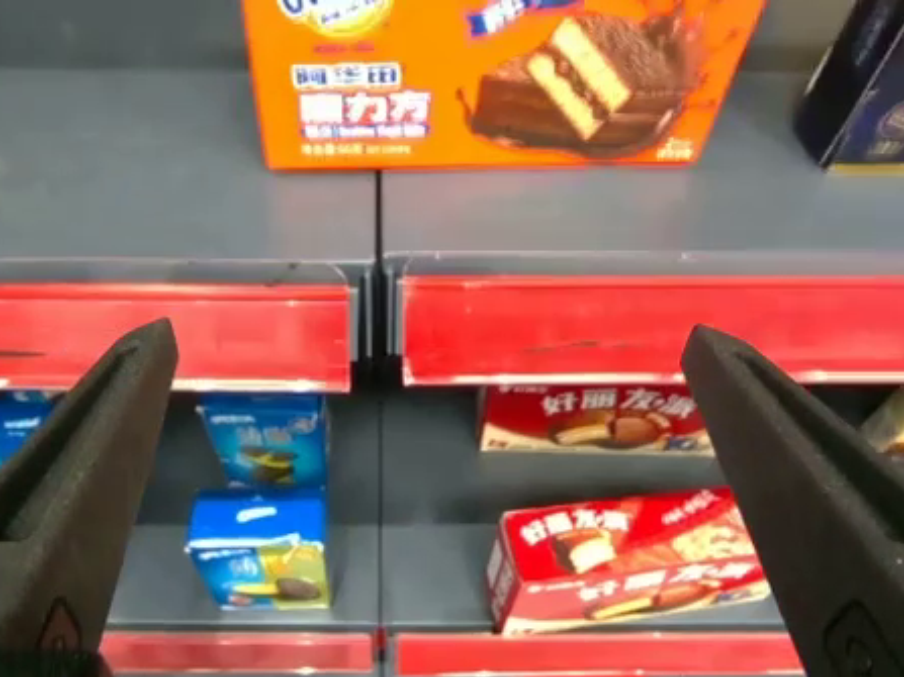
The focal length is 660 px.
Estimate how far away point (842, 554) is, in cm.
7.9
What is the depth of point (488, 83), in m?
0.25
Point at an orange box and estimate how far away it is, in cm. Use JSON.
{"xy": [401, 81], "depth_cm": 24.6}
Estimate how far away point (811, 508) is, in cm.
8.5
